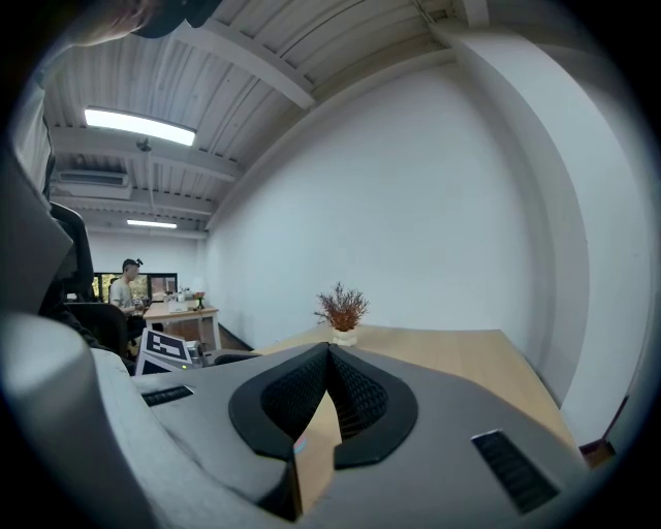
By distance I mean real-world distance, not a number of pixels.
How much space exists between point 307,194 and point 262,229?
0.717m

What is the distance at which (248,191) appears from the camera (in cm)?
190.3

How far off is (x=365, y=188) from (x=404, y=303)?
2.471 ft

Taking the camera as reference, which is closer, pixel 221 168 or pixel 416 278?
pixel 416 278

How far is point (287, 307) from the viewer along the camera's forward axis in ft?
4.604

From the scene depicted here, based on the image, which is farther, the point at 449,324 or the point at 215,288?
the point at 215,288

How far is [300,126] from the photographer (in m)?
1.292

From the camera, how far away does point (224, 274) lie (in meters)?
2.386

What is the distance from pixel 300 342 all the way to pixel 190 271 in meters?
4.618

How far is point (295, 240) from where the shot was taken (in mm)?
1326

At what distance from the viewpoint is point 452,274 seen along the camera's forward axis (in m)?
0.681

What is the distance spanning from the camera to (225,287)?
2373mm

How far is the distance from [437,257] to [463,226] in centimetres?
21.1

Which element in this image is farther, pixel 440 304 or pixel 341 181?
pixel 341 181

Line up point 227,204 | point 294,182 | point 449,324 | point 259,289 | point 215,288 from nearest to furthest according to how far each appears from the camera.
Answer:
point 449,324 → point 294,182 → point 259,289 → point 227,204 → point 215,288

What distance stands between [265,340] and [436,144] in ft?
7.694

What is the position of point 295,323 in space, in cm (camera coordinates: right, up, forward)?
(-32.3, -55.6, 134.6)

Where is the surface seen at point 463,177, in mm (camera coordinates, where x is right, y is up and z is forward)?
(705, 458, 624)

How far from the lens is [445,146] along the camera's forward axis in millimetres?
656

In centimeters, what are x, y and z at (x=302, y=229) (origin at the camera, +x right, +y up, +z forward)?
(-24.7, 27.7, 128.3)

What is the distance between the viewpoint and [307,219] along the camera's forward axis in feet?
4.092

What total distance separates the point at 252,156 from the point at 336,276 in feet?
6.831

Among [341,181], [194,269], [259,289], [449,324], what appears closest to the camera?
[449,324]
